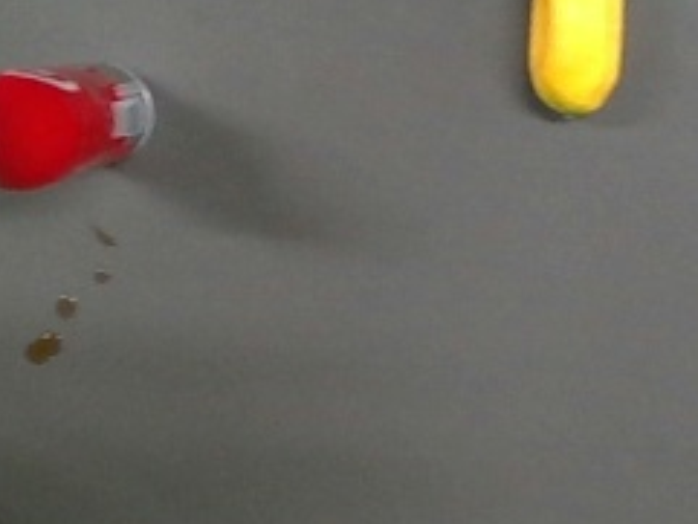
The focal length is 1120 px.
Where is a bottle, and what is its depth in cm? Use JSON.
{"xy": [27, 128], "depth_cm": 44.6}
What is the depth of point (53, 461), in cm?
62.0
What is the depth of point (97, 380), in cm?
60.8
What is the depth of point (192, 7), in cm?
56.3
